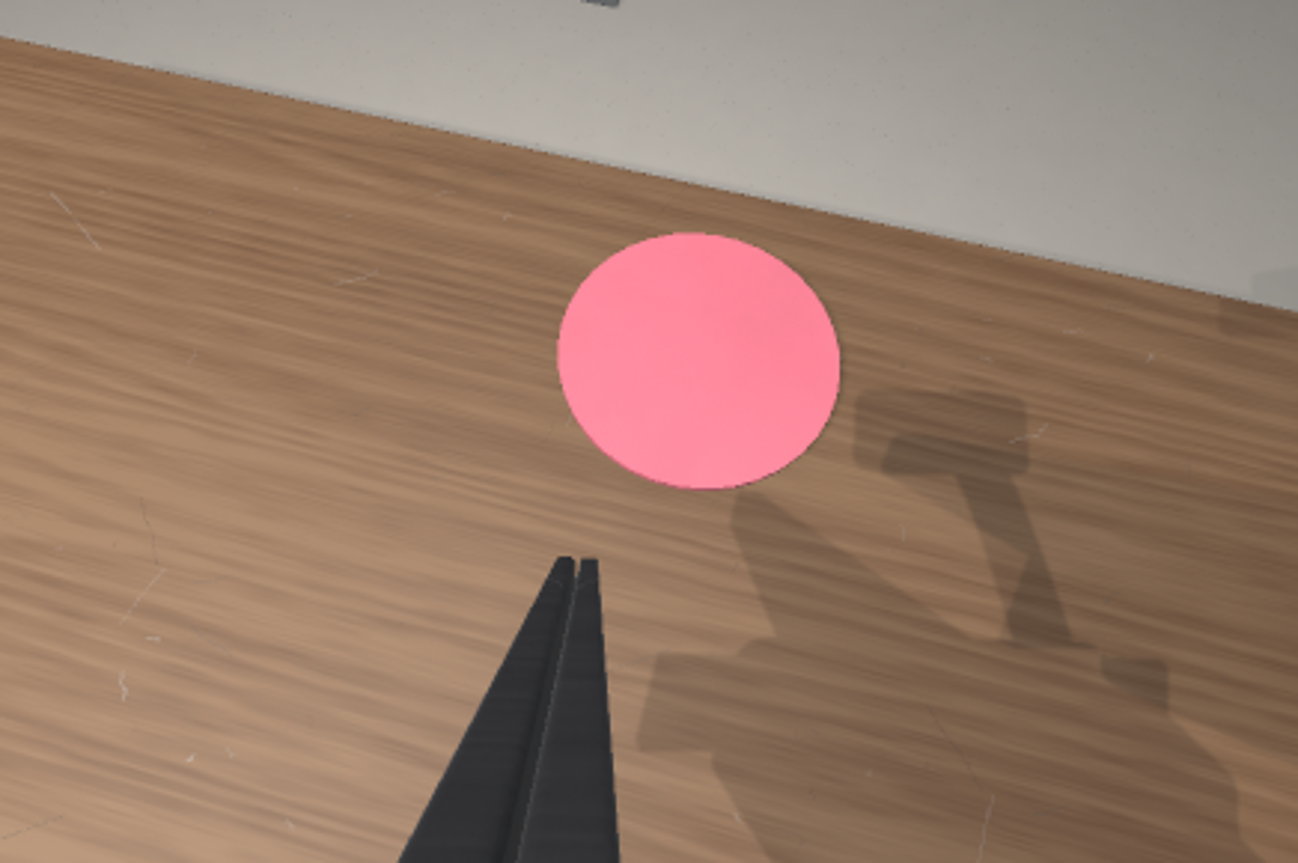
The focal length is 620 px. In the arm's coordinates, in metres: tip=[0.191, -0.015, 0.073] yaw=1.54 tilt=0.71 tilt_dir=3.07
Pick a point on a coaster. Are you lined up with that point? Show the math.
Coaster: pixel (698, 361)
Going straight down, the gripper lands at: (598, 613)
Offset right in the picture ~ 0.032 m
Offset up in the picture ~ 0.085 m
Picture right, in the arm's axes = (cos(yaw), sin(yaw)) = (cos(1.54), sin(1.54)) = (0.031, 1.000)
Picture up, in the arm's axes = (-sin(yaw), cos(yaw)) = (-1.000, 0.031)
Move = offset right * picture right + offset up * picture up = 0.032 * (0.031, 1.000) + 0.085 * (-1.000, 0.031) = (-0.084, 0.035) m
Goal = tip + move = (0.191, -0.015) + (-0.084, 0.035) = (0.107, 0.020) m
Distance to move = sqrt((-0.084)**2 + 0.035**2) = 0.091 m
Lined up (within 0.02 m)? 0.091 >= 0.02, so no
